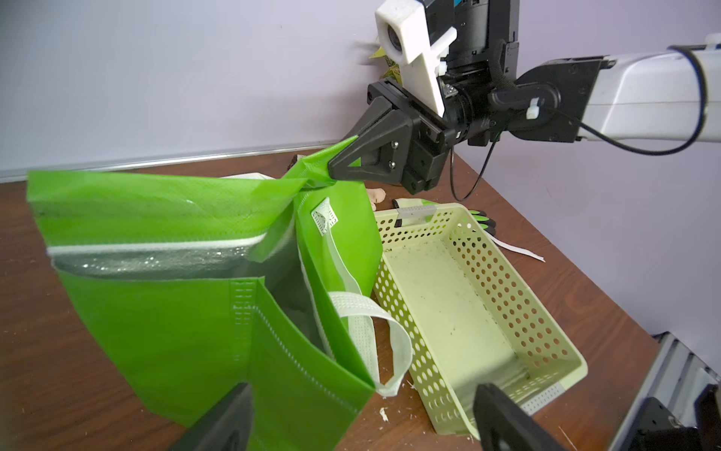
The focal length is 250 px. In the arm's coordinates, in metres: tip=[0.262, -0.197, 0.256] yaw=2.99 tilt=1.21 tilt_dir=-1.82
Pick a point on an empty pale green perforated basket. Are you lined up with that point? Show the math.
Empty pale green perforated basket: pixel (461, 304)
Spot straight below the gripper: (359, 387)
Offset right in the picture ≈ 0.239 m
Offset up in the picture ≈ 0.188 m
Picture right, in the arm's axes = (cos(yaw), sin(yaw)) = (cos(2.99), sin(2.99)) = (-0.989, 0.151)
Picture up, in the arm's axes = (-sin(yaw), cos(yaw)) = (-0.151, -0.989)
Move = offset right × picture right + offset up × picture up = 0.239 × (-0.989, 0.151) + 0.188 × (-0.151, -0.989) = (-0.265, -0.150) m
Goal = tip + move = (0.262, -0.197) + (-0.265, -0.150) = (-0.003, -0.347) m
Distance to move = √((-0.265)² + (-0.150)²) = 0.305 m
Lined up (within 0.02 m)? 0.305 ≥ 0.02, so no
